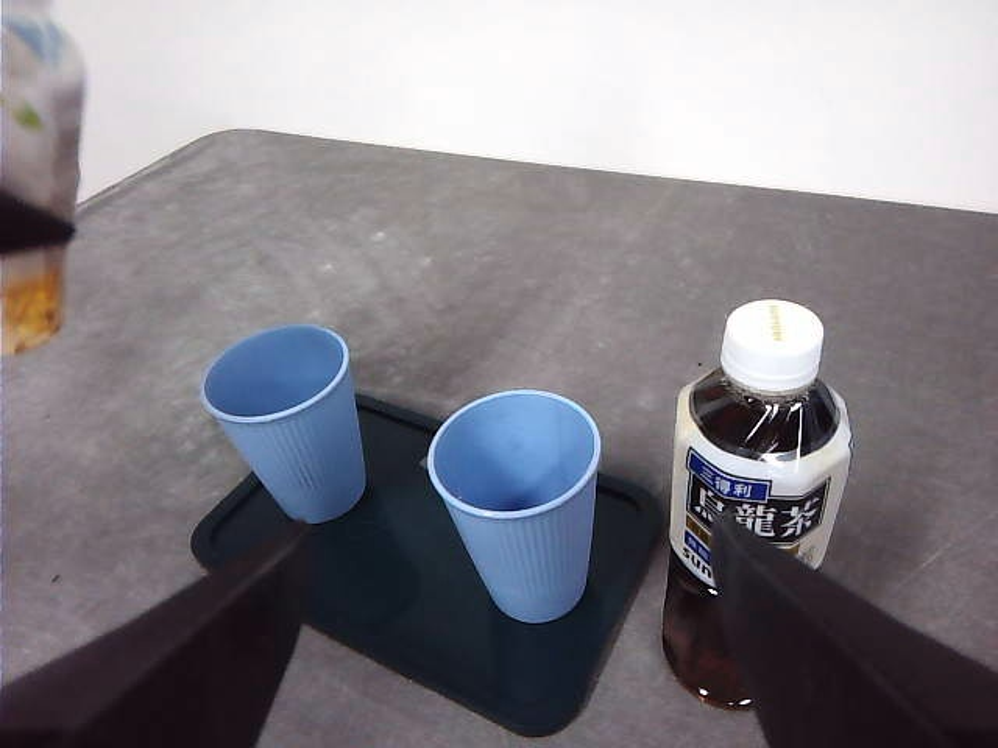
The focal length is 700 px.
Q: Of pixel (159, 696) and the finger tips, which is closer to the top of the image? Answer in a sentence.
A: The finger tips are closer to the top edge than pixel (159, 696).
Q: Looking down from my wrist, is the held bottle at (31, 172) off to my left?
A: Yes
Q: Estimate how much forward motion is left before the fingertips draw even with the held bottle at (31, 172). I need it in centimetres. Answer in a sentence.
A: Along the tool axis, the held bottle at (31, 172) sits beyond the tool tip by 12 cm.
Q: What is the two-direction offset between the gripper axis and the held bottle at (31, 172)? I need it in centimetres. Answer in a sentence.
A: To center the held bottle at (31, 172) on the tool axis, the gripper moves 15 cm to the left and 5 cm up.
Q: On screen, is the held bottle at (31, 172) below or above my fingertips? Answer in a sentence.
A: In the camera image, the held bottle at (31, 172) is above the fingertips.
